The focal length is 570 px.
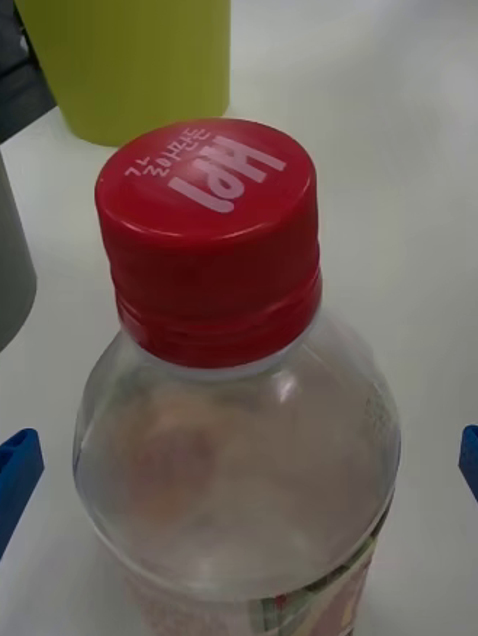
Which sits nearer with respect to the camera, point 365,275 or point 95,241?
point 365,275

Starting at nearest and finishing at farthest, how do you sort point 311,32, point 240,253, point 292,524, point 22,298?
point 240,253 → point 292,524 → point 22,298 → point 311,32

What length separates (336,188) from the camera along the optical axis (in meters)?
0.433

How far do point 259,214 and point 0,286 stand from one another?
0.289m

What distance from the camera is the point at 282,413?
0.318 feet

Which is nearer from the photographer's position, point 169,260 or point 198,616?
point 169,260

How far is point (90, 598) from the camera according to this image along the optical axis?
0.811ft

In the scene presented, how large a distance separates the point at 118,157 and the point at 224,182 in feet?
0.054

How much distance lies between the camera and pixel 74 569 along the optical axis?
255mm

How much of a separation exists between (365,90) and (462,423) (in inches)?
14.58

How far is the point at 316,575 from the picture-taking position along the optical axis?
0.110 m

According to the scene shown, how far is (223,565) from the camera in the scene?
0.107m

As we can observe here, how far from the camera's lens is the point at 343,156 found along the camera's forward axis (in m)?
0.463

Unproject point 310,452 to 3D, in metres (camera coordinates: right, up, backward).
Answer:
(0.013, -0.023, -0.101)

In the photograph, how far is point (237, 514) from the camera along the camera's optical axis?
102 millimetres

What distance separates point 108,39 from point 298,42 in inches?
11.36

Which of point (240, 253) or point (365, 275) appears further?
point (365, 275)

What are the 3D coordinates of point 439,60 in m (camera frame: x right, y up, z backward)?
(0.211, 0.272, -0.578)

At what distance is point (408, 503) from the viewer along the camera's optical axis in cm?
26.5

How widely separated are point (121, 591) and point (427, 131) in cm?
42.1

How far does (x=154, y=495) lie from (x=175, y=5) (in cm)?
40.4

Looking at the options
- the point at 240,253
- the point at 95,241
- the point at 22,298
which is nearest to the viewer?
the point at 240,253

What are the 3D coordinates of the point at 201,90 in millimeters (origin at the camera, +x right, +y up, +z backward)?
(-32, 195, -478)
